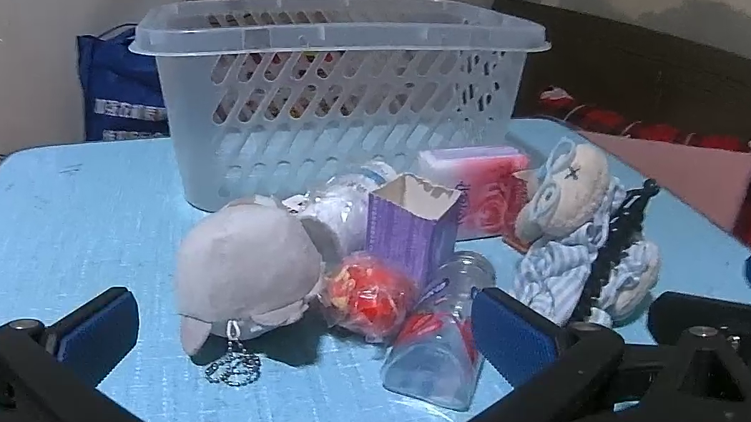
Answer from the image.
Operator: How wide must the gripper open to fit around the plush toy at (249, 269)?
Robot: 6.8 centimeters.
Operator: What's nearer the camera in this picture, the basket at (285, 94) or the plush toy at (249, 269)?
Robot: The plush toy.
